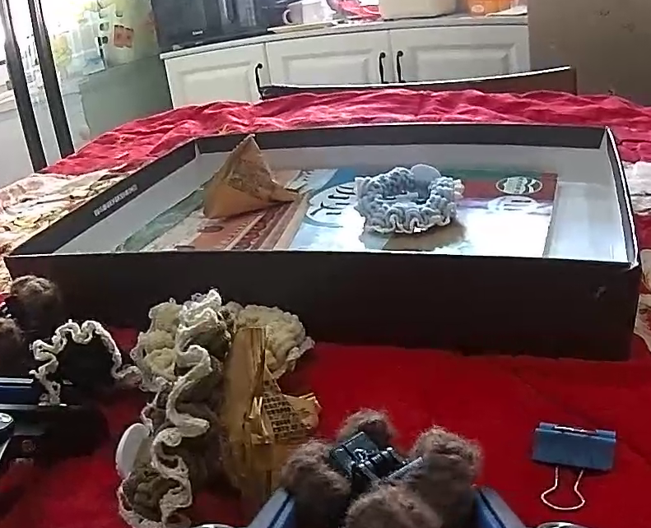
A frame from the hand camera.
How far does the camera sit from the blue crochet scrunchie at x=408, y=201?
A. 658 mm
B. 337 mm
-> B
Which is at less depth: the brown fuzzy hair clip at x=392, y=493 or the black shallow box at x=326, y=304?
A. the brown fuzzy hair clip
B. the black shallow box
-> A
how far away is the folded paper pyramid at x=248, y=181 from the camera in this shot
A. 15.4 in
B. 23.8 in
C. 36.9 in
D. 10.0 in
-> A
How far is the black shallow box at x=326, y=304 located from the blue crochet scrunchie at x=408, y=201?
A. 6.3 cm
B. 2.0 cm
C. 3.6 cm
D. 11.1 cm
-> D
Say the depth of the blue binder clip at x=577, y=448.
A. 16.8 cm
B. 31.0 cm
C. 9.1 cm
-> A
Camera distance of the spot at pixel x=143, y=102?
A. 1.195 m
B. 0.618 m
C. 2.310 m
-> C
